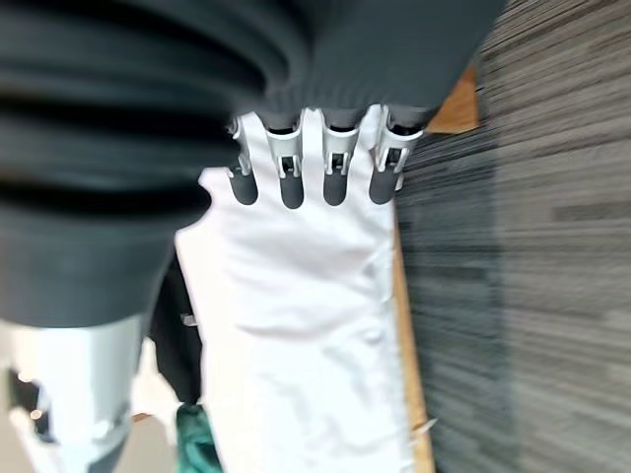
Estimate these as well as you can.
Distance from camera to the spot at (x=626, y=305) minus distance to the spot at (x=117, y=187): what is it?
=> 464mm
Tell me the distance from the viewpoint to the spot at (x=445, y=421).
=> 895mm
i need the depth for the spot at (x=123, y=302)
=> 91mm
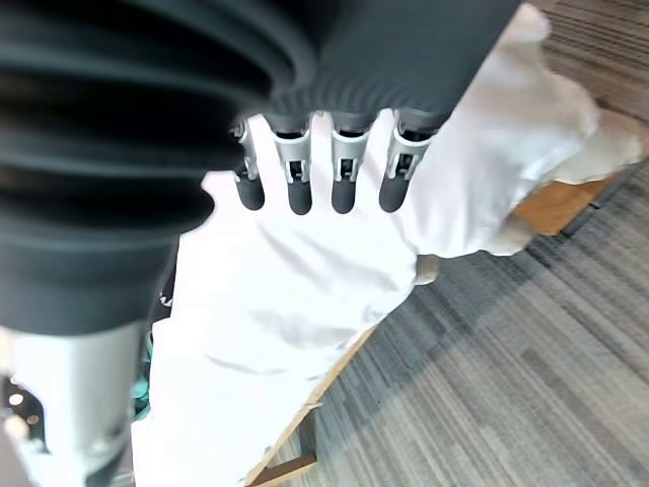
Tell me the distance from the viewpoint to the spot at (x=103, y=284).
=> 93mm
i need the depth for the spot at (x=470, y=401)
=> 742mm
